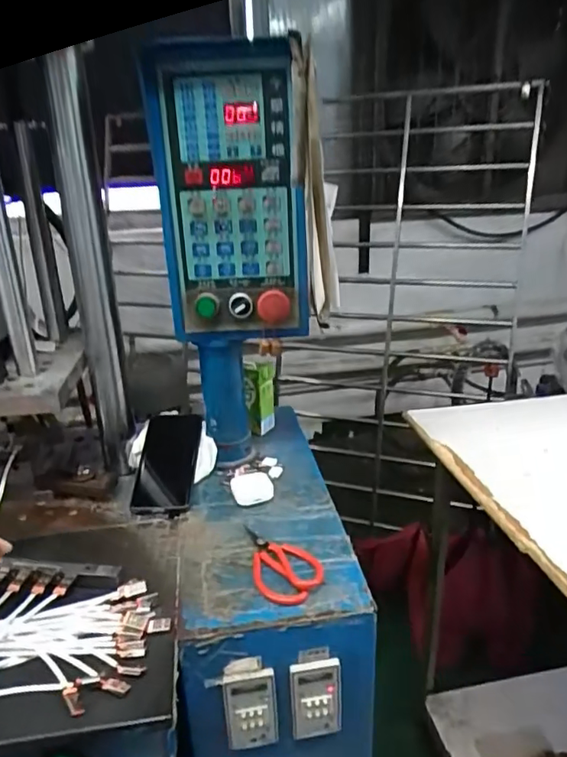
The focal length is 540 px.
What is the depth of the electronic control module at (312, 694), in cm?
54.2
